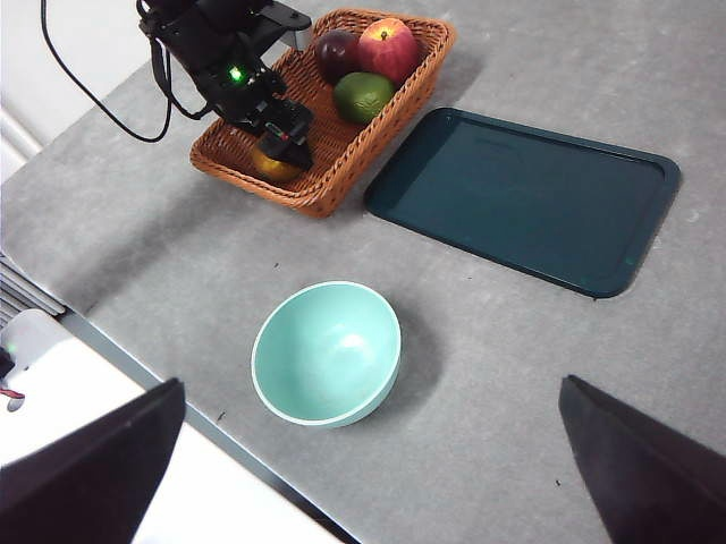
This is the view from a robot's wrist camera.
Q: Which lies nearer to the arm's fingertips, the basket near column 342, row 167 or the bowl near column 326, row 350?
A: the bowl
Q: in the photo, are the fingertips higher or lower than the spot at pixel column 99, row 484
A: higher
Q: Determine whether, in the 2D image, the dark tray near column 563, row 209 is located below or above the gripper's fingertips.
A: above
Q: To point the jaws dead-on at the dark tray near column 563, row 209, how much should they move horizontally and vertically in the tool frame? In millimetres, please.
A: 176 millimetres to the right / 46 millimetres down
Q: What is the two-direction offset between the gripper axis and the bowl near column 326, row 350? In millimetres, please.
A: 40 millimetres to the left / 153 millimetres down
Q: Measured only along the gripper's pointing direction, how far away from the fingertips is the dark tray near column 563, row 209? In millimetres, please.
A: 357 millimetres
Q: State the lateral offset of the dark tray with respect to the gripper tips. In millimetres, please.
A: 176 millimetres to the right
